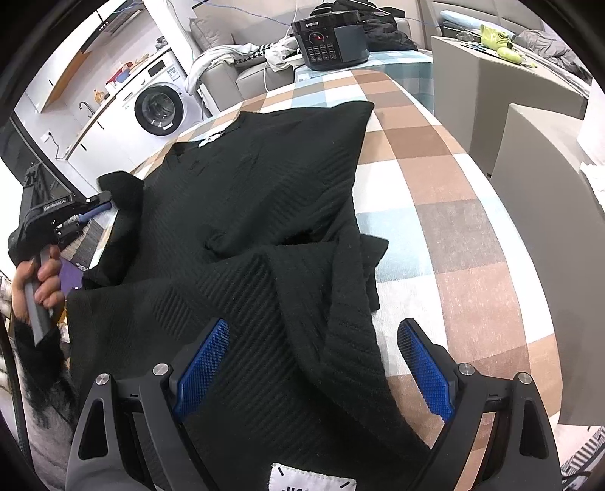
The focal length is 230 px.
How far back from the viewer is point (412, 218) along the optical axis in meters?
0.165

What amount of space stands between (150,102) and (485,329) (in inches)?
92.17

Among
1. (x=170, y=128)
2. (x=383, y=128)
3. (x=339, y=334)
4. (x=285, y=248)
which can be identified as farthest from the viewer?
(x=170, y=128)

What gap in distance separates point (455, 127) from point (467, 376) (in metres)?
0.818

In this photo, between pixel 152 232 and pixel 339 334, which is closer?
pixel 339 334

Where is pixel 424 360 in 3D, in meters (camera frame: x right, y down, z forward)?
(0.046, 0.041, 0.080)

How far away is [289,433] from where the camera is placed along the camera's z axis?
0.350 feet

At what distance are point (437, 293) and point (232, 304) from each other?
135 millimetres

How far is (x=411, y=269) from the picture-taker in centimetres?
14.7

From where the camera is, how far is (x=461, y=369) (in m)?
0.067

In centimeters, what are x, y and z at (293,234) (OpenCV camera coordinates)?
(-1.3, -1.9, 16.7)

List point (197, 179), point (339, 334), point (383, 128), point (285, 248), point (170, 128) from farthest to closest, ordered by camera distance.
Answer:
point (170, 128), point (197, 179), point (383, 128), point (285, 248), point (339, 334)

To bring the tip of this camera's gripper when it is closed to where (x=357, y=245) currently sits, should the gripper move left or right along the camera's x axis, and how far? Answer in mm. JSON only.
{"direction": "right", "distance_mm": 26}

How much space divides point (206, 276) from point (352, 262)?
10.6 centimetres

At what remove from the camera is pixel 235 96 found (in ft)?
4.035

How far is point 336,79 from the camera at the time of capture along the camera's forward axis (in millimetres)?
357

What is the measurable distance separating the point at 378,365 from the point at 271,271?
86 millimetres

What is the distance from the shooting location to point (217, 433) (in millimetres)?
112

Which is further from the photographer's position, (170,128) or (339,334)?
(170,128)

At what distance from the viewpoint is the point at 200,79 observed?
3.485ft

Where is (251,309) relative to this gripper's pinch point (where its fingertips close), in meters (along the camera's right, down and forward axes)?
(-0.040, -0.006, 0.013)

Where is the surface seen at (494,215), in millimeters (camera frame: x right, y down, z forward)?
(147, -37, 141)

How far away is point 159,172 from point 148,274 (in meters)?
0.255

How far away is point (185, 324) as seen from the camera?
0.502ft

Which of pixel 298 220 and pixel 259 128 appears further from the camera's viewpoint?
pixel 259 128

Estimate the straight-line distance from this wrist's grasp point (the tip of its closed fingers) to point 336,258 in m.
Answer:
0.041

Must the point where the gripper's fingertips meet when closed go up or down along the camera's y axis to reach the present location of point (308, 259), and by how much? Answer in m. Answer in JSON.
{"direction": "up", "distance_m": 0.038}
